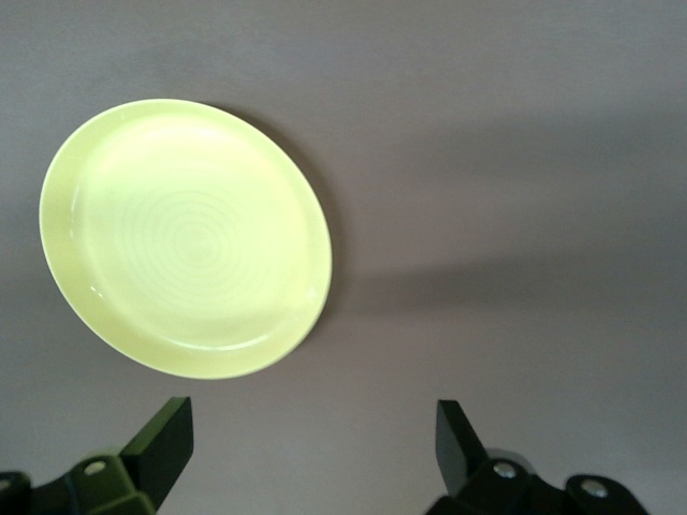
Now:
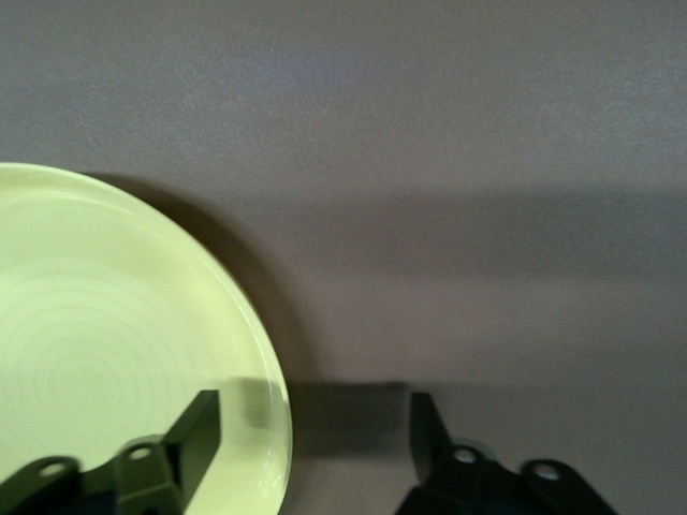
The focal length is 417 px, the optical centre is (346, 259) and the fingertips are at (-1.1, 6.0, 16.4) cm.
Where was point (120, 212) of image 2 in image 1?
[218, 128]
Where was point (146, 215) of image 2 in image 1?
[235, 128]
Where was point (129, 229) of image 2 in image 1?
[225, 137]
